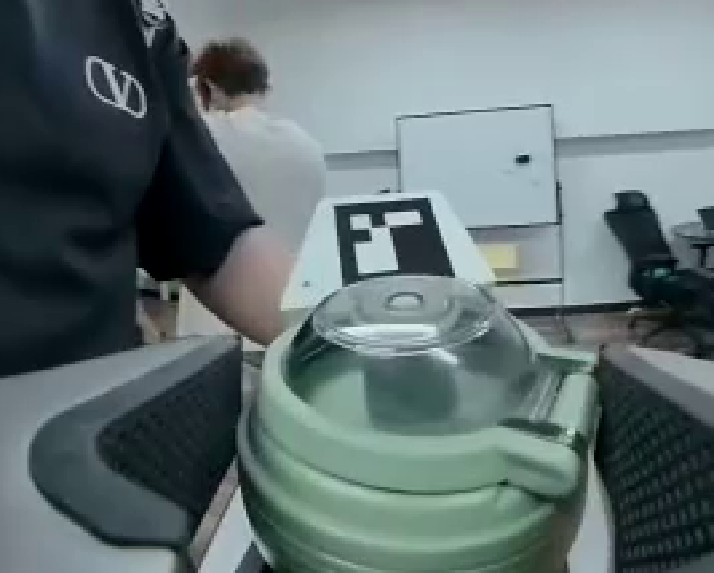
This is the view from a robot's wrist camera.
In camera coordinates, point (209, 20) has a depth of 3.31 m.
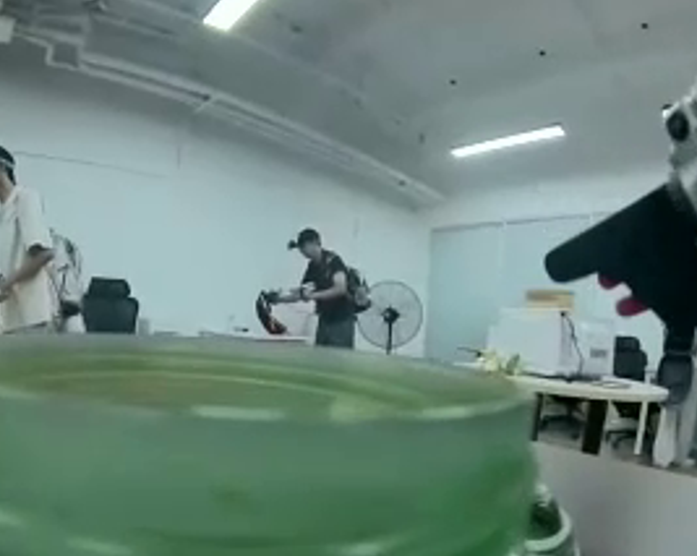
In camera coordinates, point (121, 90) has a depth of 3.07 m.
